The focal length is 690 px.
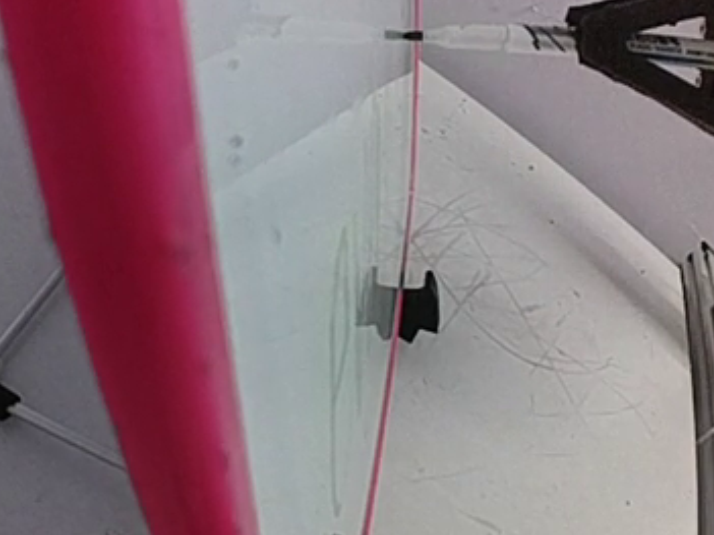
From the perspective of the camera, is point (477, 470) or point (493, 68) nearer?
point (477, 470)

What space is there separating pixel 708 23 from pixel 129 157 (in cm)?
23.8

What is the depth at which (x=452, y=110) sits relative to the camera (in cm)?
64.7

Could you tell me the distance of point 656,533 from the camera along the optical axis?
36.3cm

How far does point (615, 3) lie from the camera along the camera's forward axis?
8.49 inches

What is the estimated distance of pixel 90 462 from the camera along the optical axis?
0.220 metres

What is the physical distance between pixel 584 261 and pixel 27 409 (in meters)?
0.464

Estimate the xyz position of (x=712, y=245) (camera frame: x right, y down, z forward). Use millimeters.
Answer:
(399, -28, 708)

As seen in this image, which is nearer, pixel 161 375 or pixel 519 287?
pixel 161 375

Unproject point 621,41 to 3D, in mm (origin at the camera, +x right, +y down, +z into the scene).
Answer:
(91, -76, 216)

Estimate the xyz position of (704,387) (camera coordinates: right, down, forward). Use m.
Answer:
(0.289, 0.095, 0.519)

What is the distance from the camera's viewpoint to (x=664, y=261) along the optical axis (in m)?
0.684

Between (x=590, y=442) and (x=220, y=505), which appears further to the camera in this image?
(x=590, y=442)

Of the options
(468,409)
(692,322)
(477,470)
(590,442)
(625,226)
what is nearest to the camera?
(477,470)

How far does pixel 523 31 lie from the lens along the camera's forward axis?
8.82 inches

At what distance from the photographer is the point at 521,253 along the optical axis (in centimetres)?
51.0

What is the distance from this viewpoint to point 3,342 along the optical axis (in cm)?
23.3

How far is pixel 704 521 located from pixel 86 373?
0.387m

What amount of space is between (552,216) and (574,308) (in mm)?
122

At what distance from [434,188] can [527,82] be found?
0.275 m

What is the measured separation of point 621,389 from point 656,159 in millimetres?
341

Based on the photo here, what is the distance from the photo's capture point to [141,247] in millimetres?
35

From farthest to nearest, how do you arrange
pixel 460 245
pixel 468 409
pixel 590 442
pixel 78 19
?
1. pixel 460 245
2. pixel 590 442
3. pixel 468 409
4. pixel 78 19
